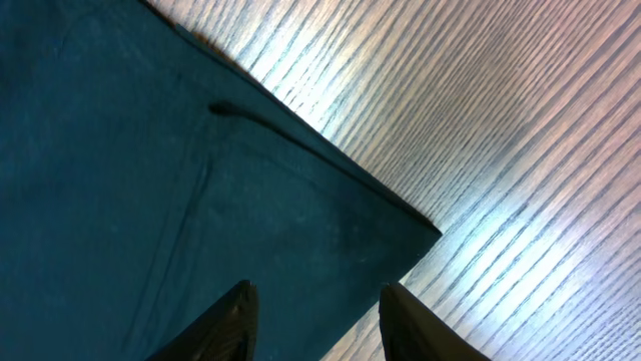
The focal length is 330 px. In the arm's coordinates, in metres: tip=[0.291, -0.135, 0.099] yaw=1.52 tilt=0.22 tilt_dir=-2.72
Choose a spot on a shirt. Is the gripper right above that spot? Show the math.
Shirt: pixel (331, 226)
Going straight down, the gripper lands at: (336, 196)
Offset right in the image ≈ -0.003 m
Offset up in the image ≈ -0.019 m
Image right, in the arm's axes = (cos(yaw), sin(yaw)) = (cos(1.52), sin(1.52)) = (0.051, 0.999)
Image up, in the arm's axes = (-sin(yaw), cos(yaw)) = (-0.999, 0.051)
Move = offset right * image right + offset up * image up = -0.003 * (0.051, 0.999) + (-0.019) * (-0.999, 0.051) = (0.019, -0.004) m
Goal = tip + move = (0.291, -0.135) + (0.019, -0.004) = (0.310, -0.139) m
Length of the move = sqrt(0.019^2 + (-0.004)^2) = 0.019 m
Lined up (within 0.02 m)? 0.019 < 0.02, so yes
